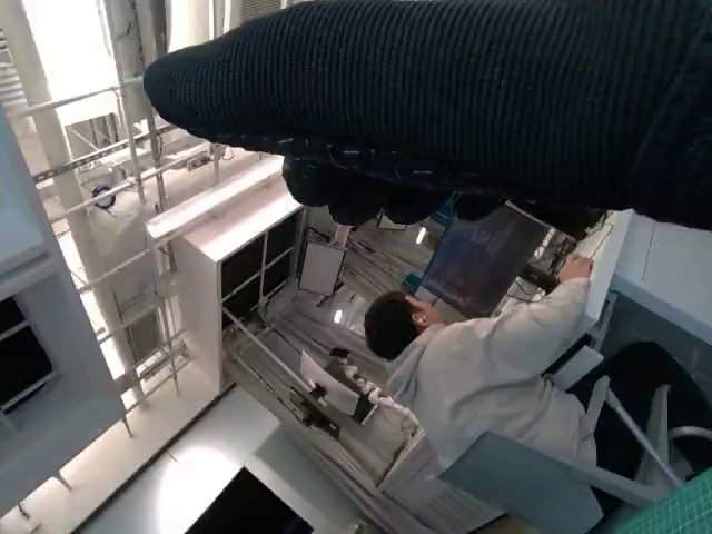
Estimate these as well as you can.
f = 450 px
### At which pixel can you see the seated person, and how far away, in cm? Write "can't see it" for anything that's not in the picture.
(x=490, y=373), 104.4 cm

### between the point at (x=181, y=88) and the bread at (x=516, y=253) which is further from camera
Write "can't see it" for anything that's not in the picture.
can't see it

